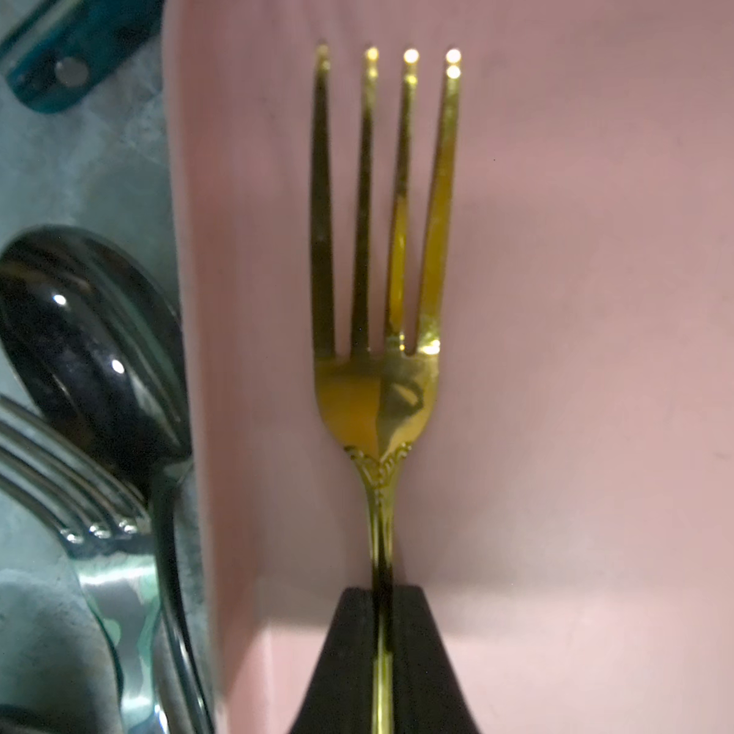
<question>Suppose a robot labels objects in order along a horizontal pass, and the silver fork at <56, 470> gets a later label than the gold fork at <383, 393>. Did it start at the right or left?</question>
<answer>Right</answer>
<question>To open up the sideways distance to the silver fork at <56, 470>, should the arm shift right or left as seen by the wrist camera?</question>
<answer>Right</answer>
